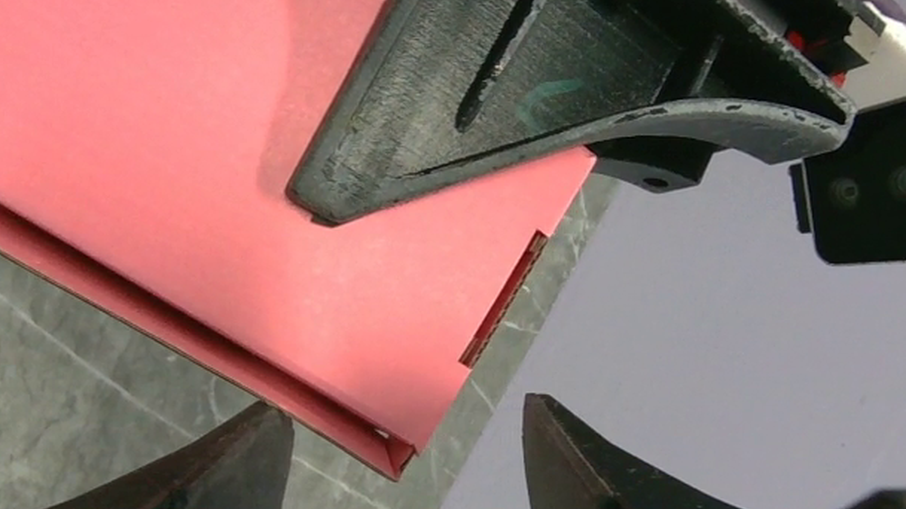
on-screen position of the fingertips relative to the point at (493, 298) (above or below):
below
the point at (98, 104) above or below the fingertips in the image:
above
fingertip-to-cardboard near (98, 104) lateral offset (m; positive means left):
+0.057
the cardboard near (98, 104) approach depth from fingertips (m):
0.026
